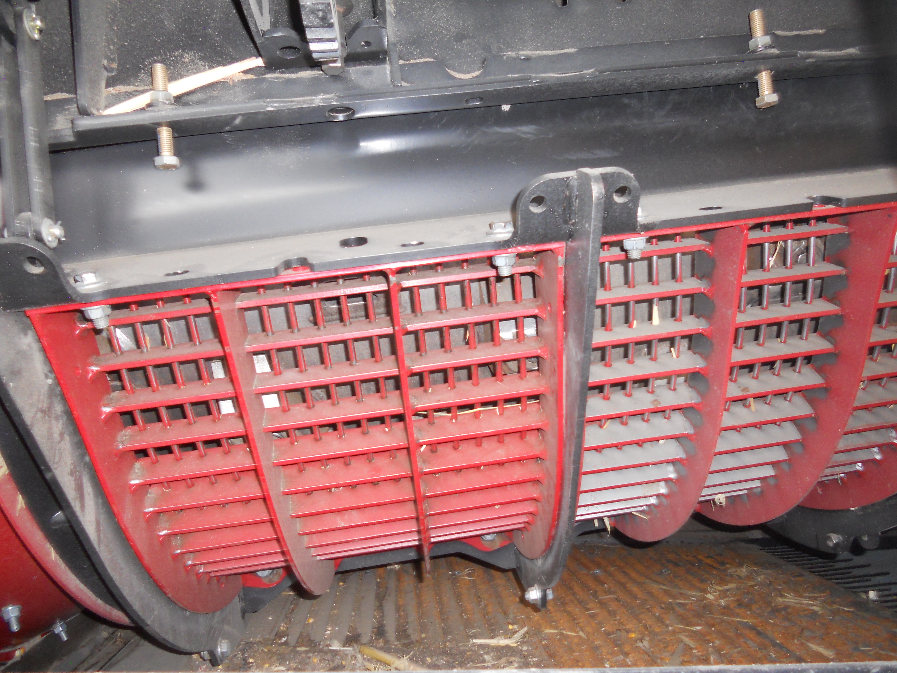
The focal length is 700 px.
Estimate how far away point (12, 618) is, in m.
0.815
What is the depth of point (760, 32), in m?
0.640
